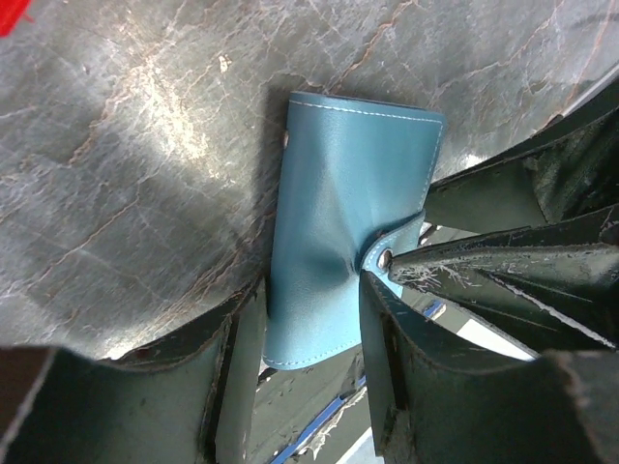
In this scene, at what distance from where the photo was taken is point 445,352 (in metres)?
0.07

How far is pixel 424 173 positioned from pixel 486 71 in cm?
8.2

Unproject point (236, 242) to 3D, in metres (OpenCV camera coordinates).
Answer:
(-0.029, 0.003, 0.137)

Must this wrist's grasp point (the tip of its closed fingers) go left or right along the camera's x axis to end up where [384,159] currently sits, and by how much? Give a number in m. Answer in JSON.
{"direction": "right", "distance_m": 0.027}

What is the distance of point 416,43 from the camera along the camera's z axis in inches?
6.14

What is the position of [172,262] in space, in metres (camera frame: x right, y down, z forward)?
(-0.047, 0.010, 0.125)

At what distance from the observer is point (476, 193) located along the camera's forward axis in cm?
17.2

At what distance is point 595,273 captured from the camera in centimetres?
12.4

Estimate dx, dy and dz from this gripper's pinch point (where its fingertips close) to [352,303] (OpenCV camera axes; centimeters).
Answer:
(1.8, 1.0, 1.1)

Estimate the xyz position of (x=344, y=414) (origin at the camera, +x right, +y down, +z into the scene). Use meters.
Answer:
(0.018, 0.110, 0.228)

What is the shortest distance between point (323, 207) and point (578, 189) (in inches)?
4.35

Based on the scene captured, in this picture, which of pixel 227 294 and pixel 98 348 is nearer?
pixel 98 348

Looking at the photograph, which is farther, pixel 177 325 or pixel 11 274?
pixel 177 325

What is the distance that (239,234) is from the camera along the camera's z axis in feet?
0.45

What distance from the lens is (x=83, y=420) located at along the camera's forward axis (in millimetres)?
38

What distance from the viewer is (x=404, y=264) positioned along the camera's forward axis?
0.15m

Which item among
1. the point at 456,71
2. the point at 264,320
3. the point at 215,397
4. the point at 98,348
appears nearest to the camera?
the point at 215,397

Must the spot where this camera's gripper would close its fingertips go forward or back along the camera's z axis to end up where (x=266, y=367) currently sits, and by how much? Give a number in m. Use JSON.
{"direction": "forward", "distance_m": 0.025}

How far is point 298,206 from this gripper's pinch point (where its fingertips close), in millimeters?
35

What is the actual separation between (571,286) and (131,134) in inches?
5.87

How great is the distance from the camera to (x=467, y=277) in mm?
144

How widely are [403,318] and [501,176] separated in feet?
0.32

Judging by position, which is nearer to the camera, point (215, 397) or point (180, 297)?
point (215, 397)

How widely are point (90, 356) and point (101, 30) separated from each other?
0.10 meters

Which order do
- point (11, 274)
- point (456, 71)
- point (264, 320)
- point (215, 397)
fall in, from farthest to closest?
point (456, 71) → point (264, 320) → point (11, 274) → point (215, 397)

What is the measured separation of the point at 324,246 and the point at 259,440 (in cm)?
11.8

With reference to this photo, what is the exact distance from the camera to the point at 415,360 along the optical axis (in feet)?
0.23
